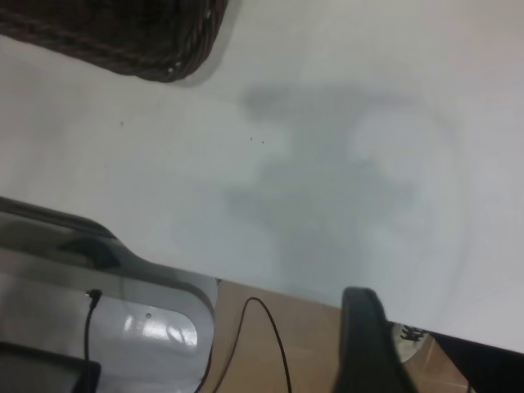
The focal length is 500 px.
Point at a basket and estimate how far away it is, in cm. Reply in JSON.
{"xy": [123, 41], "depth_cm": 31.5}
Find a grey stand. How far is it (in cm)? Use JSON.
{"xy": [155, 319], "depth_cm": 76.8}
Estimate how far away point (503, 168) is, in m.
0.439
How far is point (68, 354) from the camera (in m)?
0.767
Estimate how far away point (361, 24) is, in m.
0.411
